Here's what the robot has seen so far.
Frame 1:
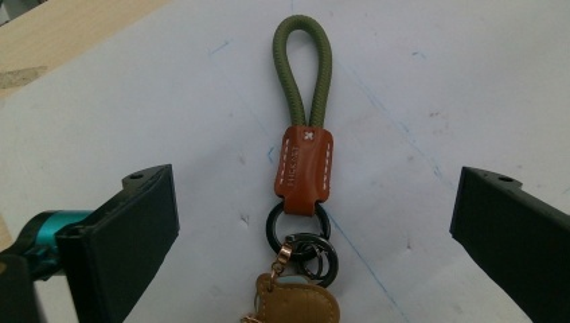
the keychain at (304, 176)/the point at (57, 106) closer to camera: keychain at (304, 176)
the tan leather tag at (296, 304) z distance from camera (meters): 0.115
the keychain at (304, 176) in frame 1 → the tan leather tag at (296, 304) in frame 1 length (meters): 0.051
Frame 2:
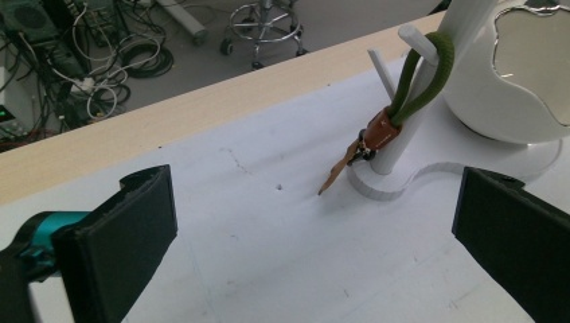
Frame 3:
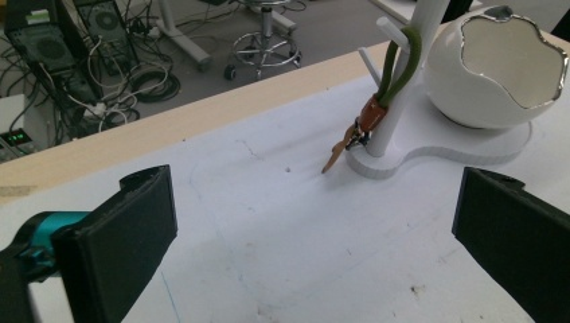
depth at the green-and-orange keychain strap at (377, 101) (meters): 0.252
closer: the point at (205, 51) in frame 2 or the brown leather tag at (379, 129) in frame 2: brown leather tag at (379, 129) in frame 2
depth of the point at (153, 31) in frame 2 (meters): 1.410
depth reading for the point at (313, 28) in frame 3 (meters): 1.793
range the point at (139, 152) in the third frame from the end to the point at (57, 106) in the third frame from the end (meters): 0.058
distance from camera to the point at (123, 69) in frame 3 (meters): 1.414
